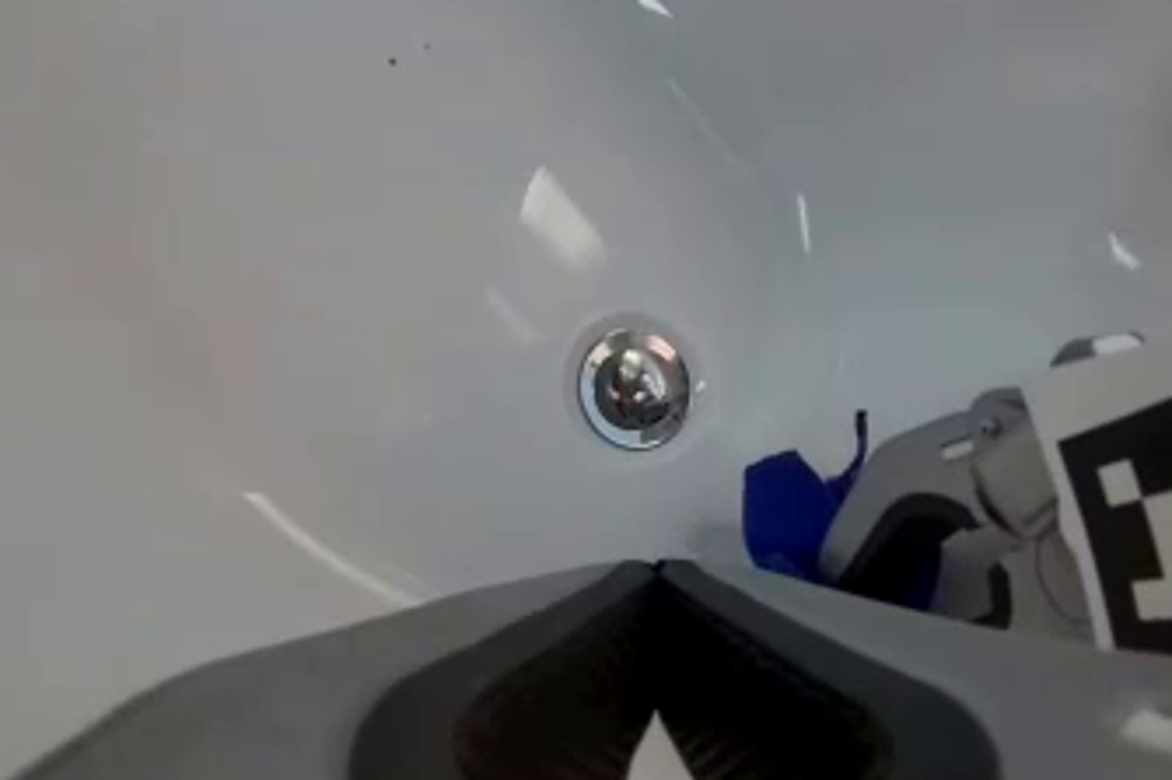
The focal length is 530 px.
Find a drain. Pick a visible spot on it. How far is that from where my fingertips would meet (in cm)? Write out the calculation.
Where the fingertips would meet: pixel (697, 564), depth ≈ 11.0 cm
Drain: pixel (631, 386), depth ≈ 35.6 cm
Ahead = object depth - fingertip depth = 35.6 - 11.0 = 24.6 cm
Right of the fingertips ≈ -2.8 cm
Down from the fingertips ≈ -0.9 cm
Total distance = sqrt(ahead^2 + right^2 + down^2) = sqrt(24.6^2 + (-2.8)^2 + (-0.9)^2) = 24.8 cm
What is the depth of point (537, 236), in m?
0.344
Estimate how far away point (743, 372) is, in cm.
36.9
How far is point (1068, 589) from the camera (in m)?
0.114
